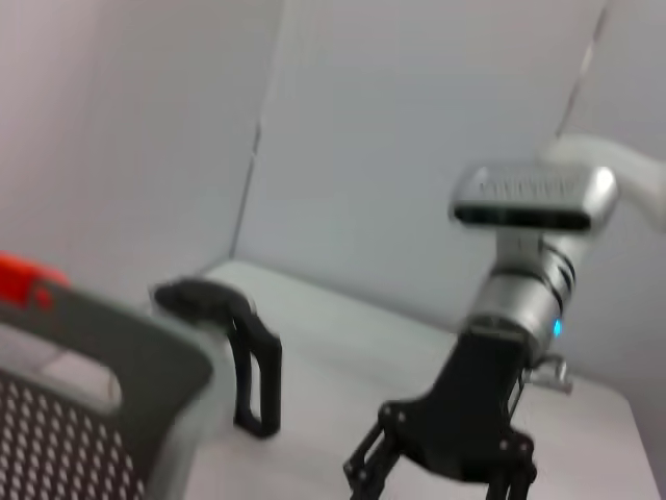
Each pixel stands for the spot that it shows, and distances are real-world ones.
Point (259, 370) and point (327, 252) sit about four hundred fifteen millimetres from each other.
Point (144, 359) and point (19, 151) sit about two hundred thirty-six millimetres from each other.
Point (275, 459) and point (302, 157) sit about four hundred fifty-six millimetres from each other.
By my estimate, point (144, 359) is three hundred twenty-three millimetres from the camera.
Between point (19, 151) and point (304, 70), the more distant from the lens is point (304, 70).
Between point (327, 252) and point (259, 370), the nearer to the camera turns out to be point (259, 370).
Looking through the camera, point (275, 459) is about five hundred thirty-eight millimetres away.
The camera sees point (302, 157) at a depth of eight hundred seventy-five millimetres.
